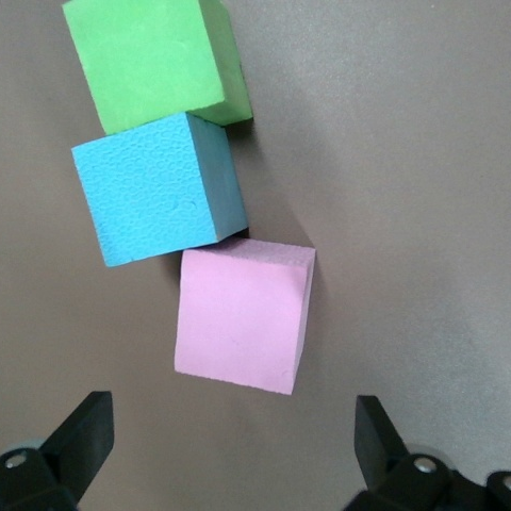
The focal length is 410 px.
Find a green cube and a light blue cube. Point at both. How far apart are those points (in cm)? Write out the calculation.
Green cube: pixel (153, 60), depth ≈ 17.8 cm
Light blue cube: pixel (153, 187), depth ≈ 18.8 cm
Gap across the image ≈ 5.4 cm
Depth gap = 18.8 - 17.8 = 1.0 cm
Total distance = √(gap across the image² + depth gap²) = √(5.4² + 1.0²) = 5.5 cm
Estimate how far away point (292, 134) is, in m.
0.231
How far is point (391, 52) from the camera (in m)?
0.214
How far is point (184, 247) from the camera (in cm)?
19.1
